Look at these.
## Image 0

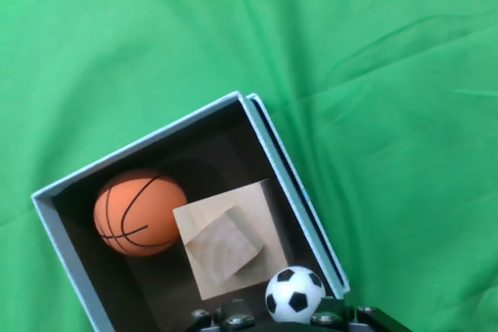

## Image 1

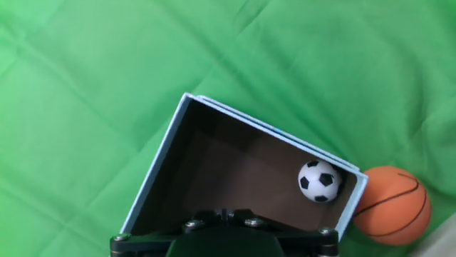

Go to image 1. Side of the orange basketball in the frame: right.
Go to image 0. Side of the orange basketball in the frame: left.
